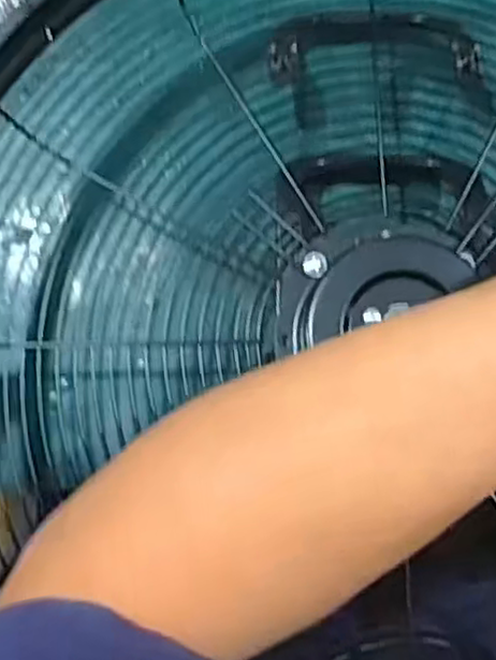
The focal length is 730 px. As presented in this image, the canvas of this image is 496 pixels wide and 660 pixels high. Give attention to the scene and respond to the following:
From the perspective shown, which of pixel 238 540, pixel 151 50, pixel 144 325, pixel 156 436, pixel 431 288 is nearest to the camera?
pixel 238 540

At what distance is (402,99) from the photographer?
42.4 centimetres

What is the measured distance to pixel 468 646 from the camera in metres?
0.431

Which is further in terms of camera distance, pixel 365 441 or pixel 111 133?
pixel 111 133

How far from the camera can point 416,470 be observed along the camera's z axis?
0.255 m

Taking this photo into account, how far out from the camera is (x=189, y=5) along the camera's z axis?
37.1 cm

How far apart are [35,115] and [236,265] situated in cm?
13.7

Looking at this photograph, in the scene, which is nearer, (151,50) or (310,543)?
(310,543)

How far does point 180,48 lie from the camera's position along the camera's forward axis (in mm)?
383

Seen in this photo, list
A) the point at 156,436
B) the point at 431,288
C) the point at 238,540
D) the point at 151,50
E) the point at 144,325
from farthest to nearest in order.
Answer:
the point at 144,325
the point at 151,50
the point at 431,288
the point at 156,436
the point at 238,540

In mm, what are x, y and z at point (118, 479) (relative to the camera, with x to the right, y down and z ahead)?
(-46, 52, 273)

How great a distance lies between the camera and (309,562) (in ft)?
0.814

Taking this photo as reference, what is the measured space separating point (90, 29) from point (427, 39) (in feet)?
0.666

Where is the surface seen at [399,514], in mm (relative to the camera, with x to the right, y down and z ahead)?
(51, 61, 256)

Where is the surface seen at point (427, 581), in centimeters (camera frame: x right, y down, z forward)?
(10.4, 14.2, 44.4)

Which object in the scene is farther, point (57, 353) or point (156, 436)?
point (57, 353)

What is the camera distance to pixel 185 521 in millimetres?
245

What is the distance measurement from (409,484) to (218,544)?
0.067 m

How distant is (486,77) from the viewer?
402mm

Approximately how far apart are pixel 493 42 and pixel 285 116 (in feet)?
0.416

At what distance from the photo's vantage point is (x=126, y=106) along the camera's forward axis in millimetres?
386

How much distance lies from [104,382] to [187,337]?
0.052 m

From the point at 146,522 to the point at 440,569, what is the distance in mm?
254
